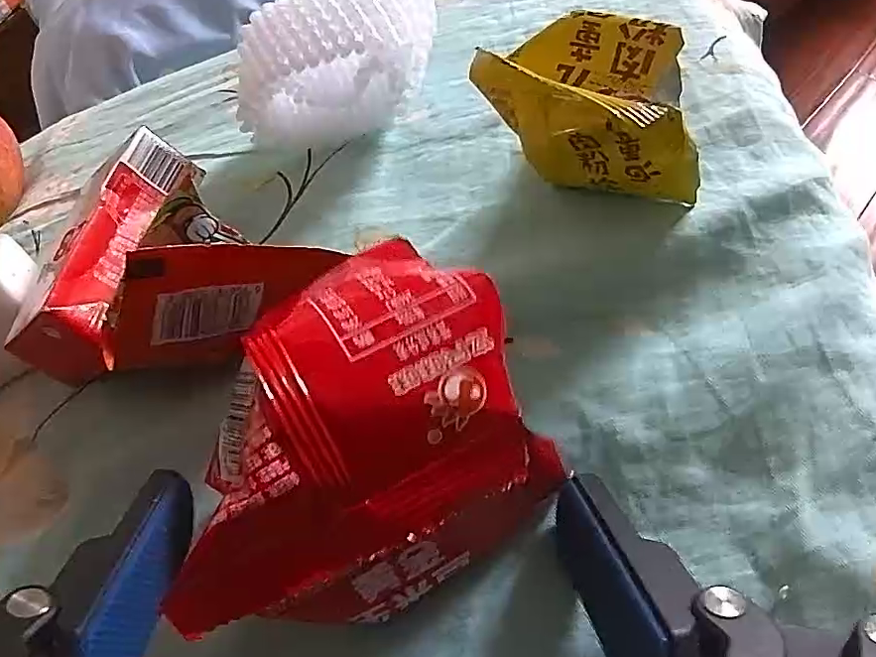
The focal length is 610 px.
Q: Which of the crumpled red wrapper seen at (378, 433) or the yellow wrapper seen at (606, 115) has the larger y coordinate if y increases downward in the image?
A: The crumpled red wrapper.
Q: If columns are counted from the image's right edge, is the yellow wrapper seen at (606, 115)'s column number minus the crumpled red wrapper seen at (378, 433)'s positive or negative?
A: Negative.
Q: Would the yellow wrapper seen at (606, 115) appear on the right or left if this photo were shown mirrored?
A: Left.
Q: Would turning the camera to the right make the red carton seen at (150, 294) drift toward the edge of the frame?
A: Yes.
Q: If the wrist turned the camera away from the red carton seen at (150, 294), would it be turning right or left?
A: Right.
